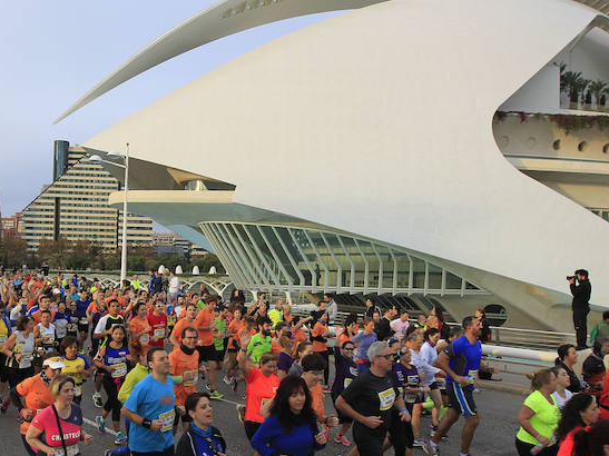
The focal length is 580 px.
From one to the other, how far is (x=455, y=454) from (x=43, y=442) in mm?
4892

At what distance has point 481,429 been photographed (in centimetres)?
823

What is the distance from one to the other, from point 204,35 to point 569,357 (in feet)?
74.6

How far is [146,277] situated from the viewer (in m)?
41.6

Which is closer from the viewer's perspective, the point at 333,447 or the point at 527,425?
the point at 527,425

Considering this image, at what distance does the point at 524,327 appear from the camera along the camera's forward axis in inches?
857

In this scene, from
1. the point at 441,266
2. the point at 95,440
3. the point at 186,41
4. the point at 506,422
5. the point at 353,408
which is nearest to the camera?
the point at 353,408

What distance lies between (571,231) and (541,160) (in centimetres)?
327

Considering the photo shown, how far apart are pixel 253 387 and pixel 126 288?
9.88 meters

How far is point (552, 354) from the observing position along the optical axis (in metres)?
12.4

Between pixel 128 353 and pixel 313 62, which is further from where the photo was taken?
pixel 313 62

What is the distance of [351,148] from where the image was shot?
21509mm

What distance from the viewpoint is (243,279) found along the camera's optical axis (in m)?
23.6

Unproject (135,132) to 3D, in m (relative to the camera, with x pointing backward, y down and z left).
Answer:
(-23.76, -3.98, 7.07)

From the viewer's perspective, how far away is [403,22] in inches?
916

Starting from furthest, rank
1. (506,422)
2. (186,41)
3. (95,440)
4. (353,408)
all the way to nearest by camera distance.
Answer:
(186,41) → (506,422) → (95,440) → (353,408)

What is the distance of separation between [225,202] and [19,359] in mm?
14343

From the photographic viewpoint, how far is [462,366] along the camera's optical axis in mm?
6765

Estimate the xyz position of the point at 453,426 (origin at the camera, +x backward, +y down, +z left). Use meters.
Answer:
(-8.44, 2.84, -2.10)

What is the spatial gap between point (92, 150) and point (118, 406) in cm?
1946

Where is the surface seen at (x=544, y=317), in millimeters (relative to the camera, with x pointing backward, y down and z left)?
(-20556, 3051, -7984)

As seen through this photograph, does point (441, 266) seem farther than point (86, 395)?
Yes

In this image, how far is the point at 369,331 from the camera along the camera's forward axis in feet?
26.9
